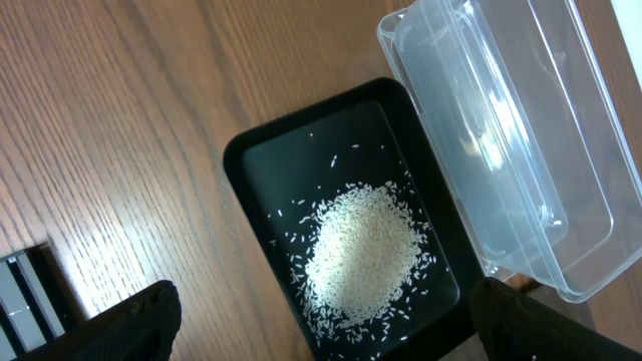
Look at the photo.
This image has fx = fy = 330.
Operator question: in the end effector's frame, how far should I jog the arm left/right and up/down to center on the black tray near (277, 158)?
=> left: 4.4 cm, then down: 4.6 cm
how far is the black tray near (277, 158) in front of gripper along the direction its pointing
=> around 21.8 cm
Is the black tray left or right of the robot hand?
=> left
